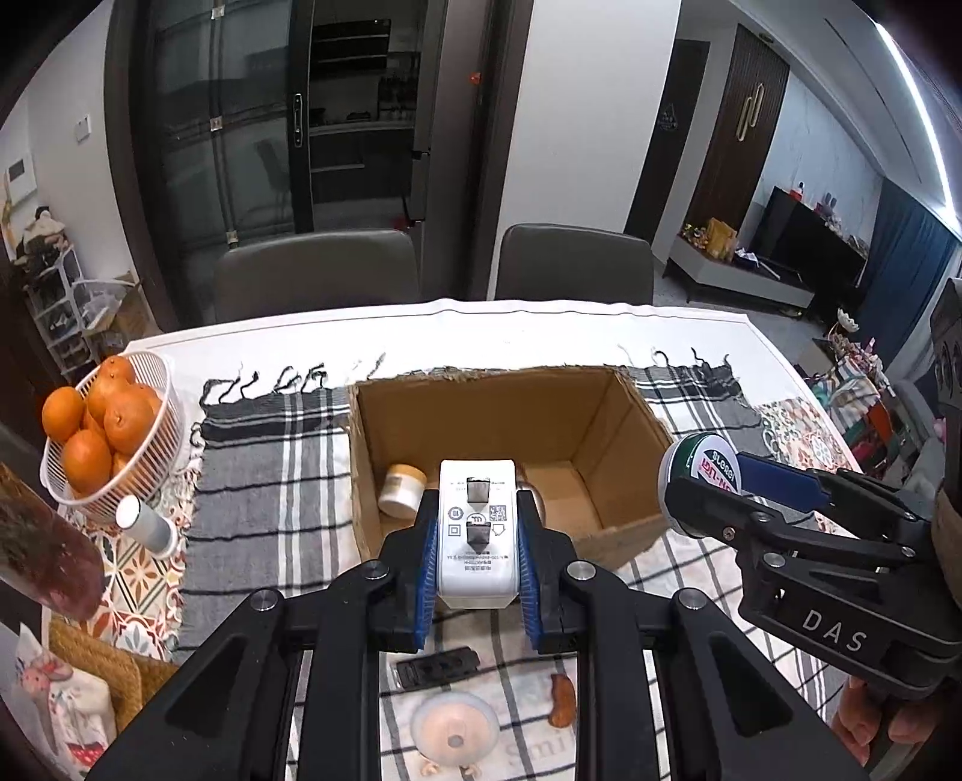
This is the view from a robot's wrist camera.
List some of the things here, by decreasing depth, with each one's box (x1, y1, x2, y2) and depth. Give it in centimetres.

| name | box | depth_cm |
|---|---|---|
| gray chair | [495, 223, 654, 305] | 67.3 |
| gray chair | [215, 230, 419, 323] | 56.1 |
| cardboard box | [350, 366, 672, 569] | 37.6 |
| plaid tablecloth | [177, 363, 844, 781] | 34.4 |
| brown curved object | [548, 674, 577, 729] | 23.3 |
| black plastic remote | [395, 646, 480, 691] | 23.2 |

